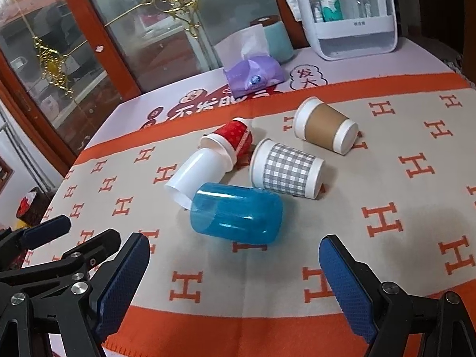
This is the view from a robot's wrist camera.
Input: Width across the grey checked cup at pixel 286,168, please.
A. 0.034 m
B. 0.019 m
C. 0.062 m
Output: C.
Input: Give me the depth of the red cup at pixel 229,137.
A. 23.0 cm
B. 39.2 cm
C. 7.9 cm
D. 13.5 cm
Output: B.
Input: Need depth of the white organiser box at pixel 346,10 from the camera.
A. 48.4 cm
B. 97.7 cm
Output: A.
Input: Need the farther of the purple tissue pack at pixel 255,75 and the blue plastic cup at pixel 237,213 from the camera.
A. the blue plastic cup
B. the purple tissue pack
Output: B.
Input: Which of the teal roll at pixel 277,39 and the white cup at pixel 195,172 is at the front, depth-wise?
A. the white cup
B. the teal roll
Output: A.
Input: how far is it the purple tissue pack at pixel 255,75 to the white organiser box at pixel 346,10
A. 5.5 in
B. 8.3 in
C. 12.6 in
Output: C.
